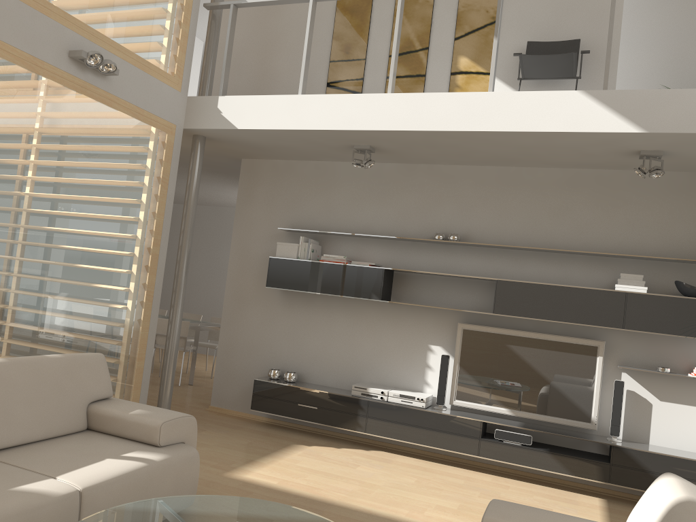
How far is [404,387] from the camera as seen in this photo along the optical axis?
18.5ft

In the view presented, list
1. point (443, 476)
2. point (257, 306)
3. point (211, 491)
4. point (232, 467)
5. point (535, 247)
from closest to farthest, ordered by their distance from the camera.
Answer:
1. point (211, 491)
2. point (232, 467)
3. point (443, 476)
4. point (535, 247)
5. point (257, 306)

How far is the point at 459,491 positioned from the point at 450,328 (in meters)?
1.48

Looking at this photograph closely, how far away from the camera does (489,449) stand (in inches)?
198

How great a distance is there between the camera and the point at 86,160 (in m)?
4.48

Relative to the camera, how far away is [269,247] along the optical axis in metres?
6.29

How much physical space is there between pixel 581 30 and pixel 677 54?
4.69 feet

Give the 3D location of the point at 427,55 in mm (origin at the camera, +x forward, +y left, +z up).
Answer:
(5851, -769, 1996)

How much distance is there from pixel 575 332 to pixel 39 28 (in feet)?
15.4

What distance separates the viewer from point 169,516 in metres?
2.53

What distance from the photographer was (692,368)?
4.81m

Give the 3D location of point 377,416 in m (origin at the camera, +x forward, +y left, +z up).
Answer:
(5.39, -0.26, -1.40)

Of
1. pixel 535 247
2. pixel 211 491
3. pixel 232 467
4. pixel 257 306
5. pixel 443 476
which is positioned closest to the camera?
pixel 211 491

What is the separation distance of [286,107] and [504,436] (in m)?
3.30

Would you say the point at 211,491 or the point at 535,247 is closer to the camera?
the point at 211,491

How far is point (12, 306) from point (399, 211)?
3367 mm

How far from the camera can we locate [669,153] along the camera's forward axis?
4.51m

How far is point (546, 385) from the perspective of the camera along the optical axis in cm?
511

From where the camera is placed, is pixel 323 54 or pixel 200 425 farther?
pixel 323 54

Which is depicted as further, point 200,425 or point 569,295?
point 200,425

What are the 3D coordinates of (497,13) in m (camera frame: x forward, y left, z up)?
(4.57, -1.14, 1.88)

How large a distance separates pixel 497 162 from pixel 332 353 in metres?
2.39

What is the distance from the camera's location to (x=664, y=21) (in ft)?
20.1
